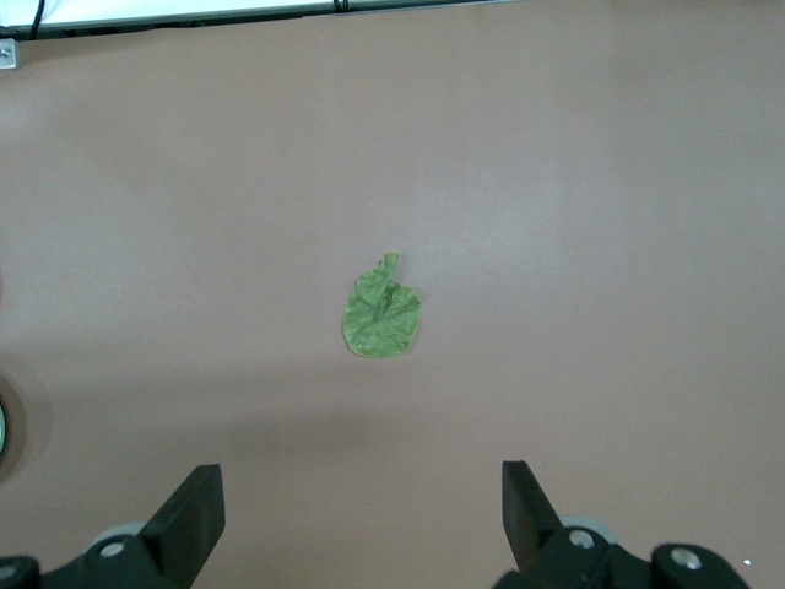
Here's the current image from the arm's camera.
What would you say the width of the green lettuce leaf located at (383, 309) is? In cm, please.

10.1

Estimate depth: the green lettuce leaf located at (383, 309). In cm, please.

66.2

